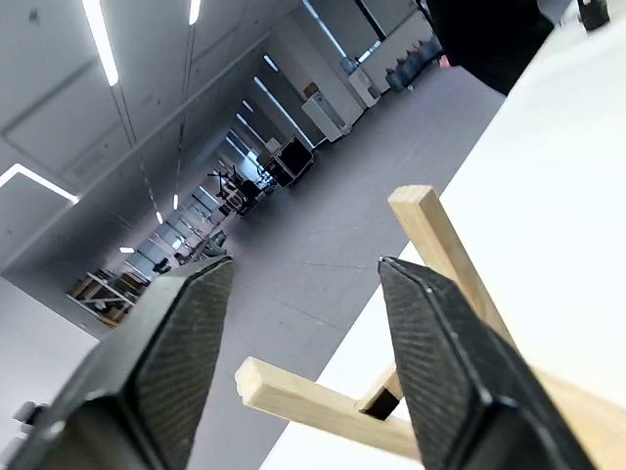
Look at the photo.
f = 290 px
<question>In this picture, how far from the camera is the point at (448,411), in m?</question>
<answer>around 0.069 meters</answer>
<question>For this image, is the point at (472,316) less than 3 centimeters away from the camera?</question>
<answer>nope</answer>
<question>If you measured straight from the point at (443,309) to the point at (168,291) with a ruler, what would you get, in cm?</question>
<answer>around 6.9 centimeters</answer>
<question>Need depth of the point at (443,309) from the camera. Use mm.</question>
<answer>around 69 millimeters</answer>
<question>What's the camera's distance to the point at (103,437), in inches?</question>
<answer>around 3.0 inches</answer>
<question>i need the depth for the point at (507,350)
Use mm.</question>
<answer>around 66 millimeters</answer>
